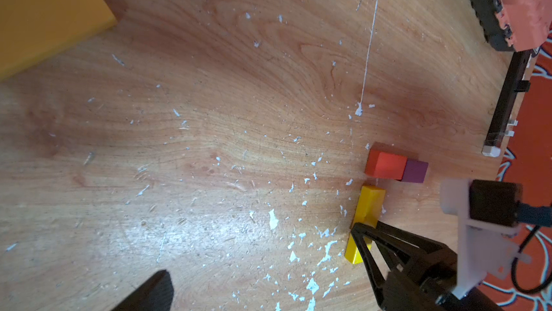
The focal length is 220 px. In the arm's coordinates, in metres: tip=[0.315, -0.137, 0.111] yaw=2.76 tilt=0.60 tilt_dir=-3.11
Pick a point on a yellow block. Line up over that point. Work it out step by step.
Yellow block: pixel (30, 11)
Going straight down, the gripper lands at: (214, 201)
Error right in the picture ≈ -0.076 m
Error up in the picture ≈ 0.106 m
Picture right, in the arm's axes = (cos(yaw), sin(yaw)) = (cos(2.76), sin(2.76)) = (-0.928, 0.372)
Picture up, in the arm's axes = (-sin(yaw), cos(yaw)) = (-0.372, -0.928)
Move = error right × picture right + error up × picture up = -0.076 × (-0.928, 0.372) + 0.106 × (-0.372, -0.928) = (0.031, -0.127) m
Target = tip + move = (0.315, -0.137) + (0.031, -0.127) = (0.346, -0.264) m
Length of the move = √(0.031² + (-0.127)²) = 0.131 m
Lined up already (within 0.02 m)? 0.131 ≥ 0.02, so no
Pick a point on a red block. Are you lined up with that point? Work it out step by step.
Red block: pixel (385, 164)
Going straight down, the gripper lands at: (214, 201)
Error right in the picture ≈ 0.196 m
Error up in the picture ≈ 0.003 m
Picture right, in the arm's axes = (cos(yaw), sin(yaw)) = (cos(2.76), sin(2.76)) = (-0.928, 0.372)
Picture up, in the arm's axes = (-sin(yaw), cos(yaw)) = (-0.372, -0.928)
Move = error right × picture right + error up × picture up = 0.196 × (-0.928, 0.372) + 0.003 × (-0.372, -0.928) = (-0.183, 0.070) m
Target = tip + move = (0.315, -0.137) + (-0.183, 0.070) = (0.132, -0.067) m
Length of the move = √((-0.183)² + 0.070²) = 0.196 m
Lined up (within 0.02 m)? 0.196 ≥ 0.02, so no
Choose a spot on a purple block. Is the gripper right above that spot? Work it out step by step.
Purple block: pixel (415, 171)
Going straight down, the gripper lands at: (214, 201)
Error right in the picture ≈ 0.264 m
Error up in the picture ≈ -0.016 m (as if seen from straight overhead; perspective puts the point's pixel above the landing spot)
Picture right, in the arm's axes = (cos(yaw), sin(yaw)) = (cos(2.76), sin(2.76)) = (-0.928, 0.372)
Picture up, in the arm's axes = (-sin(yaw), cos(yaw)) = (-0.372, -0.928)
Move = error right × picture right + error up × picture up = 0.264 × (-0.928, 0.372) + (-0.016) × (-0.372, -0.928) = (-0.239, 0.113) m
Target = tip + move = (0.315, -0.137) + (-0.239, 0.113) = (0.076, -0.024) m
Length of the move = √((-0.239)² + 0.113²) = 0.264 m
Lined up (within 0.02 m)? 0.264 ≥ 0.02, so no
